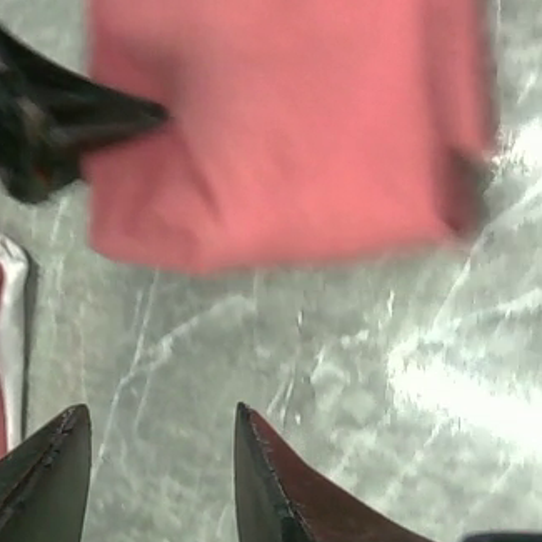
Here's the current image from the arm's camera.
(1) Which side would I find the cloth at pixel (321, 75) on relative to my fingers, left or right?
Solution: right
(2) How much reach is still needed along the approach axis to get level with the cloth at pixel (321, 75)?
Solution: approximately 0.205 m
